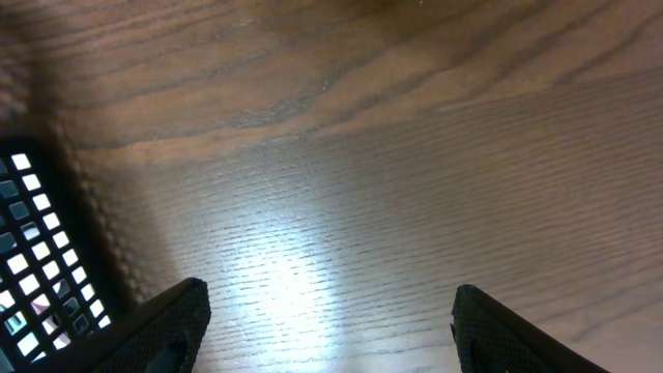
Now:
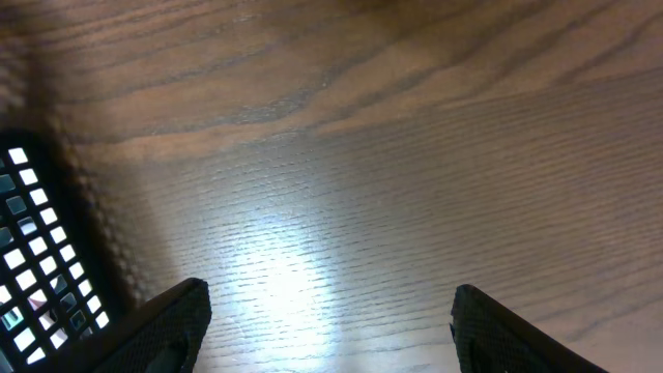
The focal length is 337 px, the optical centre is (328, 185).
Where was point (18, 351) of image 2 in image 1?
[21, 356]
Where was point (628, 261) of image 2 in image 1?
[630, 262]
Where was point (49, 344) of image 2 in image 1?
[52, 348]
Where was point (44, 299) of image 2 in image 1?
[47, 304]
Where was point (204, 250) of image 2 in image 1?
[206, 253]
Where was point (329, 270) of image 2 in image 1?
[331, 273]
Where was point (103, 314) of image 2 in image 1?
[105, 318]
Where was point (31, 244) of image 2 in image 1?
[34, 248]
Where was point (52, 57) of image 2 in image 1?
[54, 63]
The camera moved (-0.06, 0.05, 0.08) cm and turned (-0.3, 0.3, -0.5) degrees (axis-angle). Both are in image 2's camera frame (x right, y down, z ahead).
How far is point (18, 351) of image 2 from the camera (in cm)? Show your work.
In image 1: (21, 356)
Lens distortion: small
With the camera's turn undone = (21, 356) rotated by (0.3, -0.3, 0.5) degrees = (17, 352)
Shift in x = 17 - 18 = -1 px, too small to triangulate
Depth by eye ≈ 15.5 cm
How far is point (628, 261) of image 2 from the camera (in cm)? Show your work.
In image 1: (630, 262)
Lens distortion: small
With the camera's turn undone = (630, 262) rotated by (0.3, -0.3, 0.5) degrees = (626, 262)
Shift in x = 626 - 628 = -2 px, too small to triangulate
Depth by eye ≈ 22.0 cm
